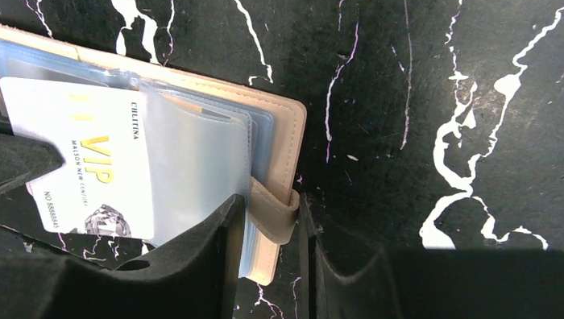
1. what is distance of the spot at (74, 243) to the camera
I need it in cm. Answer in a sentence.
The camera is separated from the spot at (74, 243) by 23.3 centimeters.
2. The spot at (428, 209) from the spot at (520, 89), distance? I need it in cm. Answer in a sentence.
Going straight from the spot at (428, 209) to the spot at (520, 89) covers 5.5 centimeters.
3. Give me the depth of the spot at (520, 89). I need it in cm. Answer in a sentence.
The distance from the camera to the spot at (520, 89) is 10.9 centimeters.
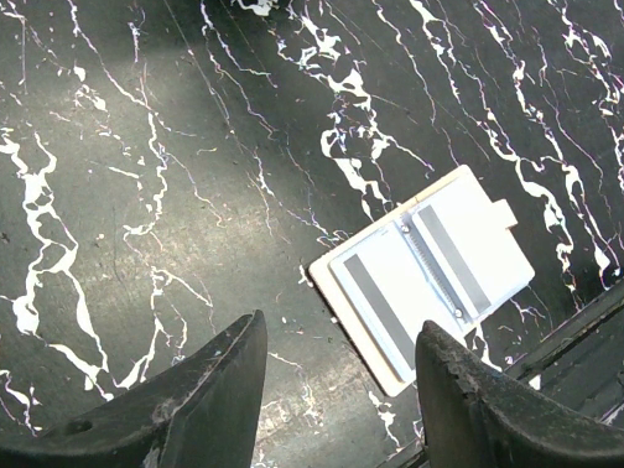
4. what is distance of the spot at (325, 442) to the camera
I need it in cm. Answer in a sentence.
The camera is separated from the spot at (325, 442) by 33.0 centimeters.
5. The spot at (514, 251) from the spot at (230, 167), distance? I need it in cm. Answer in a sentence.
Going straight from the spot at (514, 251) to the spot at (230, 167) covers 21.7 centimeters.
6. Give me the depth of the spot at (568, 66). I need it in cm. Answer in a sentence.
The distance from the camera to the spot at (568, 66) is 48.3 centimeters.
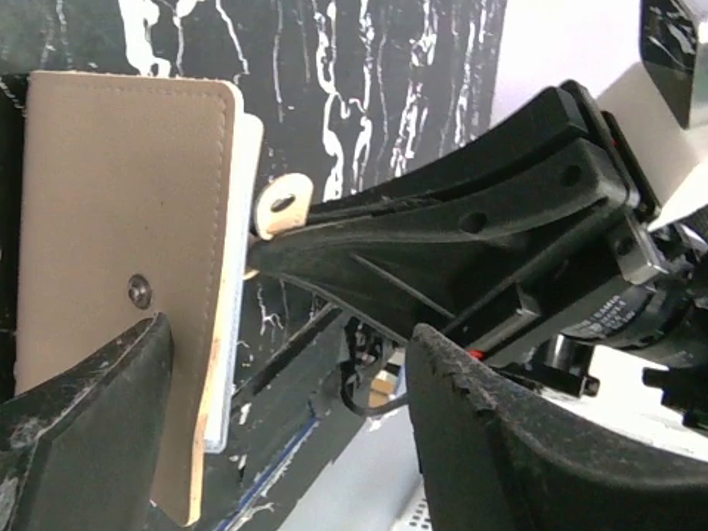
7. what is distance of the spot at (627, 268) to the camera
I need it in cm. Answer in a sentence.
The camera is separated from the spot at (627, 268) by 20.3 centimeters.
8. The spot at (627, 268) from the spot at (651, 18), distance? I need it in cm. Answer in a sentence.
Going straight from the spot at (627, 268) to the spot at (651, 18) covers 7.5 centimeters.
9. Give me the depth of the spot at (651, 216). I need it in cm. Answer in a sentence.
The distance from the camera to the spot at (651, 216) is 20.9 centimeters.
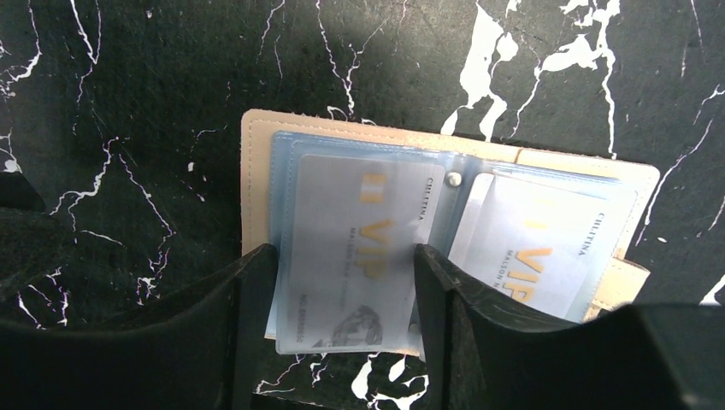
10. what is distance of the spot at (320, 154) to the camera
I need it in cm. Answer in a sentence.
The camera is separated from the spot at (320, 154) by 13.2 centimeters.
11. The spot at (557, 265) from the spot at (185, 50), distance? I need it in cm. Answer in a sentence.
Going straight from the spot at (557, 265) to the spot at (185, 50) covers 15.8 centimeters.
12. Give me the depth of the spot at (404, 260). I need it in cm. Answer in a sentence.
The distance from the camera to the spot at (404, 260) is 14.9 centimeters.
